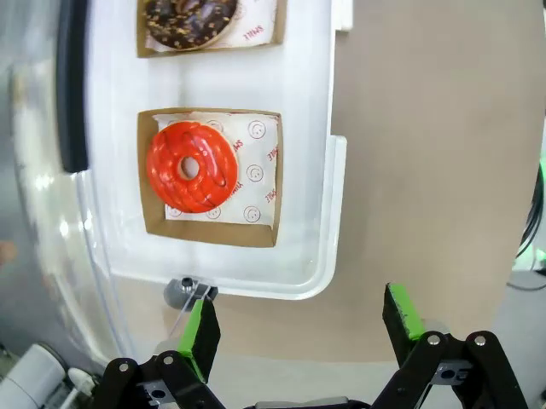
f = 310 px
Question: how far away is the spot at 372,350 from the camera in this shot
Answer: 388 mm

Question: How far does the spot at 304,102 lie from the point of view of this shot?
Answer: 275 mm

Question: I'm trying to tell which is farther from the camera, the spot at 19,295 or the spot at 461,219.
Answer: The spot at 19,295

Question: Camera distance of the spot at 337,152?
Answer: 270 mm

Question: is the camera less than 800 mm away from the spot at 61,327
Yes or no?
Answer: No

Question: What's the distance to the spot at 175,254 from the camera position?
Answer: 343 mm

